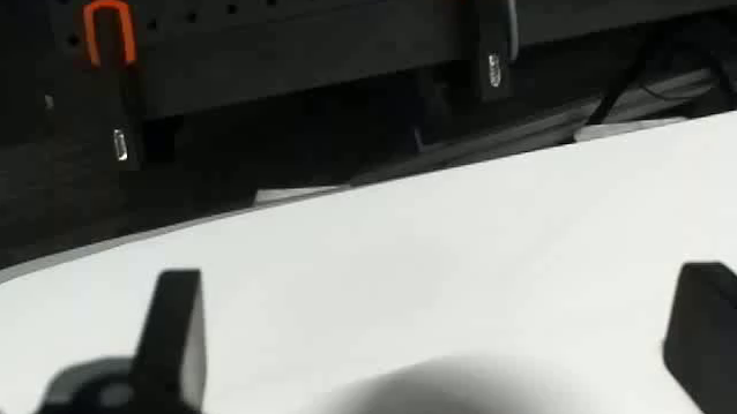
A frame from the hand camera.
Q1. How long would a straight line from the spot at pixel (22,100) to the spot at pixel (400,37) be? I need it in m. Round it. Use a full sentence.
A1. From the spot at pixel (22,100) to the spot at pixel (400,37) it is 0.22 m.

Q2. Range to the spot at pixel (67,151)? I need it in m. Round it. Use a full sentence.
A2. Looking through the camera, the spot at pixel (67,151) is about 1.31 m away.

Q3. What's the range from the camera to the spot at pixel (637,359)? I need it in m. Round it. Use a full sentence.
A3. The z-distance from the camera to the spot at pixel (637,359) is 0.50 m.

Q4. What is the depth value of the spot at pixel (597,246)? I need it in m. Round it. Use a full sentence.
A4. The camera sees the spot at pixel (597,246) at a depth of 0.48 m.

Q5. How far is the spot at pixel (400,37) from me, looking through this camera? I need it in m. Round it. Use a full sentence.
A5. The camera is separated from the spot at pixel (400,37) by 0.49 m.

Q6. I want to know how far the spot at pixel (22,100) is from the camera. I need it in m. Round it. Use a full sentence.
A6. Along the camera's viewing axis, the spot at pixel (22,100) is 0.49 m out.

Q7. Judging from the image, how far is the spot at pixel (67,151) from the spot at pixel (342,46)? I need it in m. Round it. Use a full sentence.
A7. A straight line from the spot at pixel (67,151) to the spot at pixel (342,46) would be 0.93 m long.

